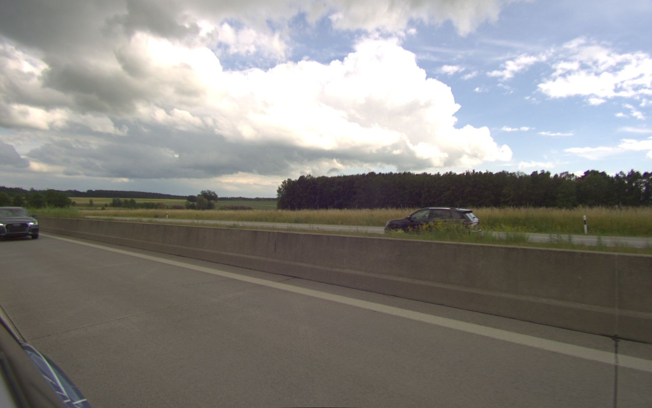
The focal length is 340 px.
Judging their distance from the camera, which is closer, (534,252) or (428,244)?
(534,252)

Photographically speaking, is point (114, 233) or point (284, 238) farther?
point (114, 233)

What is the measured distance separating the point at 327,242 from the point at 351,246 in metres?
0.63

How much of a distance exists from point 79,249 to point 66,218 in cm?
1138

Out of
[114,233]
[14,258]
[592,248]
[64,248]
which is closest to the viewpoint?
[592,248]

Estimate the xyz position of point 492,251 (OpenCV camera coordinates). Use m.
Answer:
(2.36, 0.65, 4.66)

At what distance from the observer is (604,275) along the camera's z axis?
3.92 metres

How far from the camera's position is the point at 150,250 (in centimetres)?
1158

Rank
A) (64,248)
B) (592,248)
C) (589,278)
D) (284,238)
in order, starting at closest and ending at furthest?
(589,278), (592,248), (284,238), (64,248)

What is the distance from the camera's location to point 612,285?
12.6ft

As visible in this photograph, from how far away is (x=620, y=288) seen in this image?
12.5 ft

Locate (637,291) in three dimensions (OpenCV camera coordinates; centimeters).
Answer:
(349, 95, 373)

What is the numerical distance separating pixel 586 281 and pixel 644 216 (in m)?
24.0

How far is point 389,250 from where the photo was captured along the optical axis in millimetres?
5703

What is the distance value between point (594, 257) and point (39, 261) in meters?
12.6

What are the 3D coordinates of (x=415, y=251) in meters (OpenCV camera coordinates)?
(1.52, 0.76, 5.47)

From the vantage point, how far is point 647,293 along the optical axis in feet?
12.0

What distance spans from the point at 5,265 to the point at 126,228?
4558mm

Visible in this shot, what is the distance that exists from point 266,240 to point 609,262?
20.0 ft

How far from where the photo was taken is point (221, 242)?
902cm

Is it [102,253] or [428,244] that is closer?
[428,244]

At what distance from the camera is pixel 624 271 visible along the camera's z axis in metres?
3.79

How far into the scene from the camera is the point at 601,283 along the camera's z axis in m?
3.90
